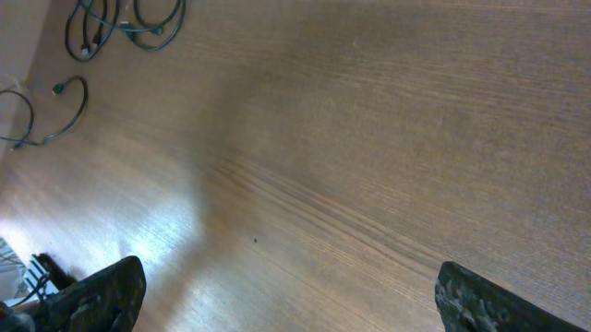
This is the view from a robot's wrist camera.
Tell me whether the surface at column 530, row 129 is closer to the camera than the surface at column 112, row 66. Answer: Yes
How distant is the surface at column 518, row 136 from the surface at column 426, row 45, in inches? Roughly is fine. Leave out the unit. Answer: 5
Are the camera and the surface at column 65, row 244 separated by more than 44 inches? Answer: No
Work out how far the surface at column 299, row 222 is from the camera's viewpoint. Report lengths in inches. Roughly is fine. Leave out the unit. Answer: 14
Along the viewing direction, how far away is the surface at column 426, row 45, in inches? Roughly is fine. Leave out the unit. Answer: 13
